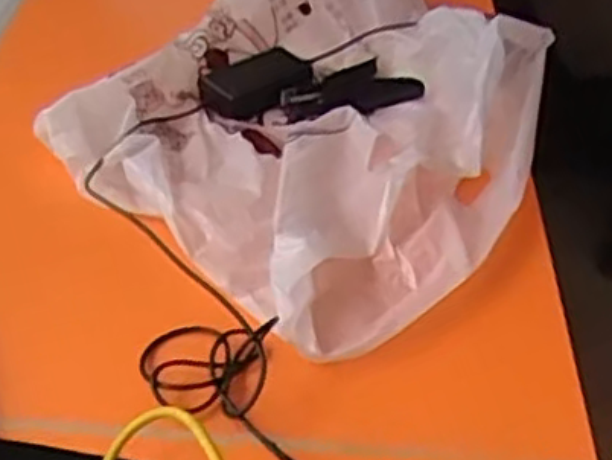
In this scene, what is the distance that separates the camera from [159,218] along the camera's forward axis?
0.811 meters

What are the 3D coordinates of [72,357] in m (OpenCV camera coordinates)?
(-0.176, 0.096, 0.702)

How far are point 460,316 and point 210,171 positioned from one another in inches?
10.66

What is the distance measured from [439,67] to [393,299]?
1.168 ft

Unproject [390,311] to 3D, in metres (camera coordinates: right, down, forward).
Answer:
(0.069, 0.067, 0.772)

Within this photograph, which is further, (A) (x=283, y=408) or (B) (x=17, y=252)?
(B) (x=17, y=252)

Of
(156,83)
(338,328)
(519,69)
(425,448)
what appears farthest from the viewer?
(519,69)

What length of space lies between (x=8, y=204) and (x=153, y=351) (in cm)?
22.9

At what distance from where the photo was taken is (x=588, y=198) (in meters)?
1.998

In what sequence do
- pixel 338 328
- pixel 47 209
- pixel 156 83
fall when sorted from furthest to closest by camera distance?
1. pixel 156 83
2. pixel 47 209
3. pixel 338 328

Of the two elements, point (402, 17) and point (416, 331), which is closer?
point (416, 331)

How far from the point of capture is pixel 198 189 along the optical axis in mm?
832

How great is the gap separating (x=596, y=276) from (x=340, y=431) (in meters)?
1.401

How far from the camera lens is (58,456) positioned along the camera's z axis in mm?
635

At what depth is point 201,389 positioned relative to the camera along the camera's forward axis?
678 mm

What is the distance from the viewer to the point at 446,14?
3.515 feet

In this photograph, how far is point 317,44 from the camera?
109.1 centimetres

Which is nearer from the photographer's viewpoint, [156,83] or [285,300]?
[285,300]

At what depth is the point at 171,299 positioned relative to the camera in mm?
776

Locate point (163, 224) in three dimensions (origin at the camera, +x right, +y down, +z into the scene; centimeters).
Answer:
(-12.4, -0.5, 81.1)

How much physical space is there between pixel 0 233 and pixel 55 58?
0.282m

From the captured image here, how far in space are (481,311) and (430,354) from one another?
0.062 m

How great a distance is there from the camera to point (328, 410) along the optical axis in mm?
710
